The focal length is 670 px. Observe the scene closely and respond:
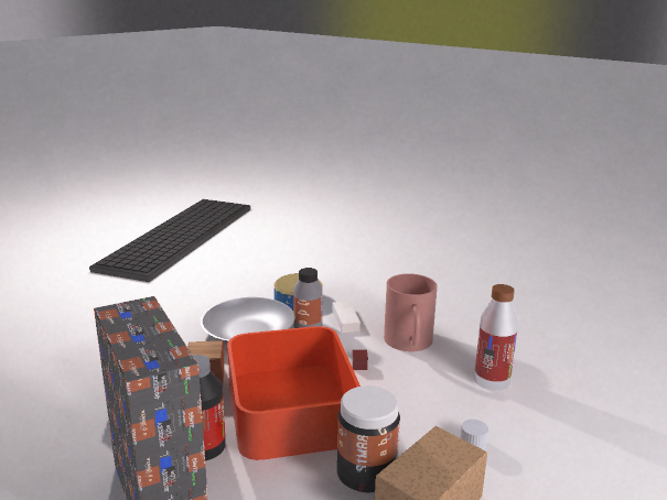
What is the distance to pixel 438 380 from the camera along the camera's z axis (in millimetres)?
961

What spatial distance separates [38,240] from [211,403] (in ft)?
2.737

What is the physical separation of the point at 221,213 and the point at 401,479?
3.225ft

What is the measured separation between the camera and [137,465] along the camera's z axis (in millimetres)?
617

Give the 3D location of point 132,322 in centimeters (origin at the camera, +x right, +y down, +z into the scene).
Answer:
(-20.2, 7.3, 67.9)

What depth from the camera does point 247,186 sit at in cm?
180.0

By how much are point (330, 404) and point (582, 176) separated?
1423 millimetres

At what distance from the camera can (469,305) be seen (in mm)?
1178

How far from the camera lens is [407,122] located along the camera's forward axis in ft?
8.524

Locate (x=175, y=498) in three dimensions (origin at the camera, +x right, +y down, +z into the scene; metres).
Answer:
(-0.152, 0.240, 0.652)

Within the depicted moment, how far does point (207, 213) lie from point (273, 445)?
0.847 metres

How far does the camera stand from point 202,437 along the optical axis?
641 mm

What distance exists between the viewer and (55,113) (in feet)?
8.610

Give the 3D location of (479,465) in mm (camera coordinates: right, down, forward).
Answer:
(156, 231, 716)

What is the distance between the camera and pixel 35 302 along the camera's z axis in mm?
1168

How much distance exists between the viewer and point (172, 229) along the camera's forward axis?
4.785 feet

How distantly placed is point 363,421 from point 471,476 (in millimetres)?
128

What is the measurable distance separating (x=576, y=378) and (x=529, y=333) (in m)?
0.135
